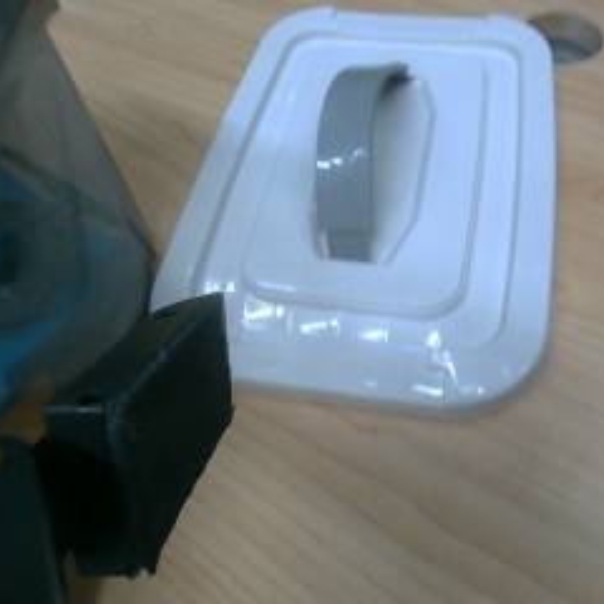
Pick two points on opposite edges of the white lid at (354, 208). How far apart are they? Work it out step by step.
Physical size ≈ 16.8 cm
Endpoints: (189, 201), (551, 218)
Apparent size = √((551 − 189)² + (218 − 201)²) = 362 px
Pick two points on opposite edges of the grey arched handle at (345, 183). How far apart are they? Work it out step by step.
Physical size ≈ 8.8 cm
Endpoints: (330, 257), (369, 68)
Apparent size = √((369 − 330)² + (257 − 68)²) = 193 px
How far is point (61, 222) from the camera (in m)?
0.190
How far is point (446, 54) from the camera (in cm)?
30.9
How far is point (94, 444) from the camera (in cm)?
6.4
